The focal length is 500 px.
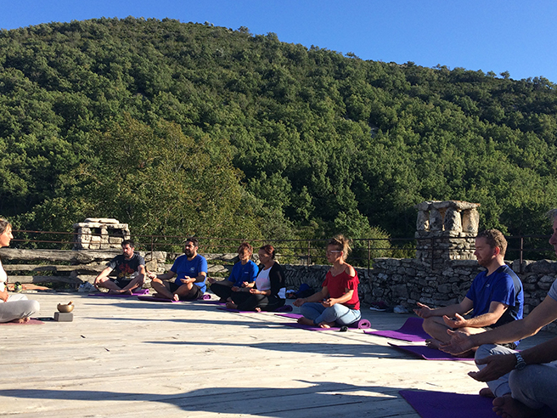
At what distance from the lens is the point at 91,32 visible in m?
53.3

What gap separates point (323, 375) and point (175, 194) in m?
21.6

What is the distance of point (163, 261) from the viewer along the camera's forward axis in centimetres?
1128

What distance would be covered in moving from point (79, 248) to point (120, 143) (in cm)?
1691

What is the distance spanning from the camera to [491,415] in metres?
2.28

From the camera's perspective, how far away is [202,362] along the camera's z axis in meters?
3.55

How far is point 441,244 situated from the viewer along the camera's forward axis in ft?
25.8

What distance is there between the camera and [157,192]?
79.2 ft

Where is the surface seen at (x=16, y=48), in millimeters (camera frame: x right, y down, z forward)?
(-22750, -13905, 43902)

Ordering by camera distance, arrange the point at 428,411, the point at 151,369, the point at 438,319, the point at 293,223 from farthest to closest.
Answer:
the point at 293,223, the point at 438,319, the point at 151,369, the point at 428,411

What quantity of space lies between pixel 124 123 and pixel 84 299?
22653mm

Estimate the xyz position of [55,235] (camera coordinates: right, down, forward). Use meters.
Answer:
(-11.59, 1.39, 26.06)

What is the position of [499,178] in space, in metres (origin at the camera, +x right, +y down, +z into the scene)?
(16.09, -2.19, 35.73)

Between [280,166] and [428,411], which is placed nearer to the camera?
[428,411]

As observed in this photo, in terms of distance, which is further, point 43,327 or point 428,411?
point 43,327

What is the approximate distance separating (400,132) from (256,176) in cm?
1470

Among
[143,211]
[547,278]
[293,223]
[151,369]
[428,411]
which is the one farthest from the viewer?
[293,223]

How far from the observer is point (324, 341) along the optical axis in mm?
4661

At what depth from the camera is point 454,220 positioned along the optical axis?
311 inches

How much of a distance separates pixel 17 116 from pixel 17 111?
14.2 inches

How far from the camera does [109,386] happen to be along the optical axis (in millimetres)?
2820

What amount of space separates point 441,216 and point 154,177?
18.9 m

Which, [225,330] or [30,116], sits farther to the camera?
[30,116]
